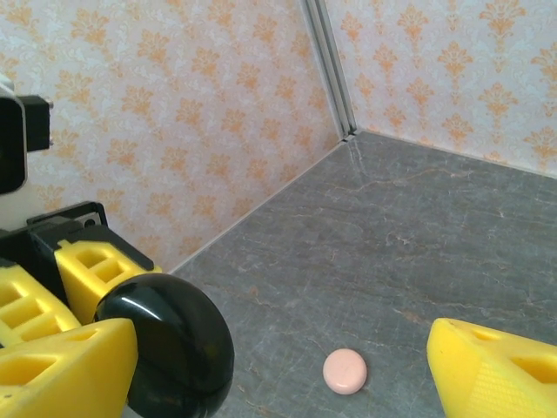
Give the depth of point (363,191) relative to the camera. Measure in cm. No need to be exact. 63 cm
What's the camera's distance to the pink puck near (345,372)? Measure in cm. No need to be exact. 38 cm
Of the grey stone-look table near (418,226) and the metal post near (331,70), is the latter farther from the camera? yes
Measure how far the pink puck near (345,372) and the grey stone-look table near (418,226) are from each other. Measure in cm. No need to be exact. 25 cm
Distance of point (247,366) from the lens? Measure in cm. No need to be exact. 45 cm
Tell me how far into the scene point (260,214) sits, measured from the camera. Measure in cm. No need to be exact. 69 cm
